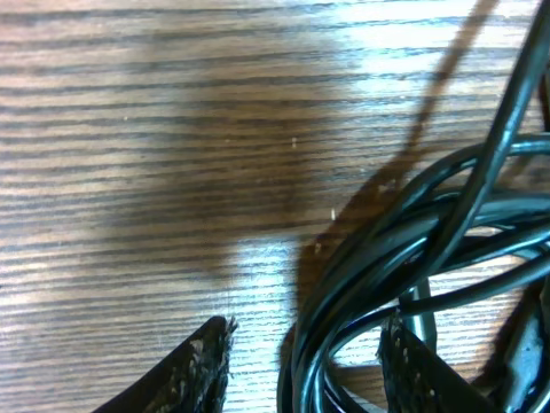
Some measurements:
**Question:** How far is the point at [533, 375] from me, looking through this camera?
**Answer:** 10.8 cm

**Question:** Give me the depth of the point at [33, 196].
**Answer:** 10.7 cm

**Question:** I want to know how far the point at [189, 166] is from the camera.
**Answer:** 10.2 cm

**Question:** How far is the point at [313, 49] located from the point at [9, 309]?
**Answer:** 11.6 cm

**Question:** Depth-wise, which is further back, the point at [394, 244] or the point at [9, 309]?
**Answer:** the point at [9, 309]

